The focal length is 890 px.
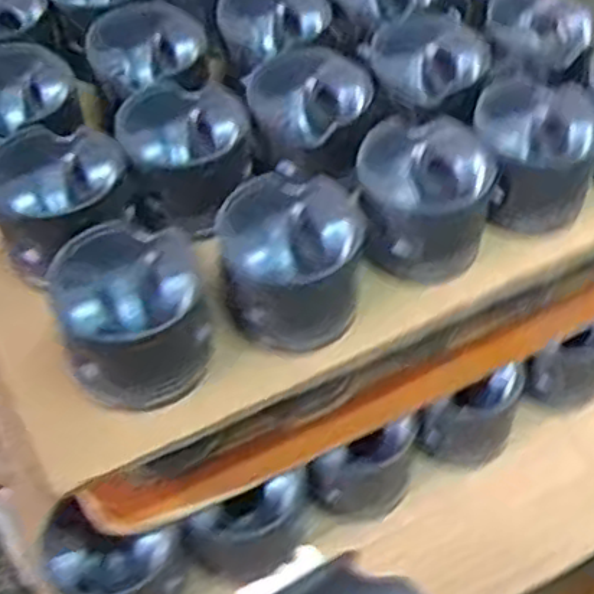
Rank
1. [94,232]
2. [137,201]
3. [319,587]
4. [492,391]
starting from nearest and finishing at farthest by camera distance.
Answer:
[319,587] → [94,232] → [137,201] → [492,391]

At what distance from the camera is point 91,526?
0.60m

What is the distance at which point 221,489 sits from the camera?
2.017ft

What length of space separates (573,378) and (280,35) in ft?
1.20

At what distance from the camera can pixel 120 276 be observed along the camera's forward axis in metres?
0.55

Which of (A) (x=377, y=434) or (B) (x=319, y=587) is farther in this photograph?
(A) (x=377, y=434)

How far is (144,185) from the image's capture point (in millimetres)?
588

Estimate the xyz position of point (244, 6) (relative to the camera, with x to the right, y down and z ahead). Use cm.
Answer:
(-4.2, -23.1, 69.9)

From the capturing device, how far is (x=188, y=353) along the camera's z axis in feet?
1.78

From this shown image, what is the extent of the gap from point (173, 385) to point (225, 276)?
0.241 feet

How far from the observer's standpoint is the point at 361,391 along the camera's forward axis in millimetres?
650

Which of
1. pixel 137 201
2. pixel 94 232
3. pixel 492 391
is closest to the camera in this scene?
pixel 94 232

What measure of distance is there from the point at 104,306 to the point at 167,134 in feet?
0.56

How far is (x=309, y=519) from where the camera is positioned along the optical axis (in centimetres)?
64.3

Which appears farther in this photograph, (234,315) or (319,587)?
(234,315)

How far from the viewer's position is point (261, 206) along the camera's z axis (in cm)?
57.1

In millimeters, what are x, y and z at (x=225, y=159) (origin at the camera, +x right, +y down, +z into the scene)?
(-48, -94, 603)

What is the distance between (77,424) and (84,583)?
0.420 ft

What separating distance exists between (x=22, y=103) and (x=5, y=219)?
13.8cm

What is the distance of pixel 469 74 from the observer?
0.66 meters

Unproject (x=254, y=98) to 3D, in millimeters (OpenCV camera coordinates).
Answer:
(-31, -143, 637)

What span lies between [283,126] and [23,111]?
0.653 ft

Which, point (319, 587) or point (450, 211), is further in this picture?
point (450, 211)
